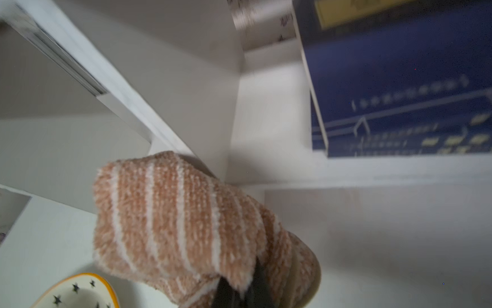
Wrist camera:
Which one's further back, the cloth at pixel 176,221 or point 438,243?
point 438,243
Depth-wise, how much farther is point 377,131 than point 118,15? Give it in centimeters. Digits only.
3.3
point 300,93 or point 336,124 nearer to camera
point 336,124
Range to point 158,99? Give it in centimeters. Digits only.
8.3
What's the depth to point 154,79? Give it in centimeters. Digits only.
8.2
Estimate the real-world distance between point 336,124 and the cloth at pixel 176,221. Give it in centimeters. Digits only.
9.3
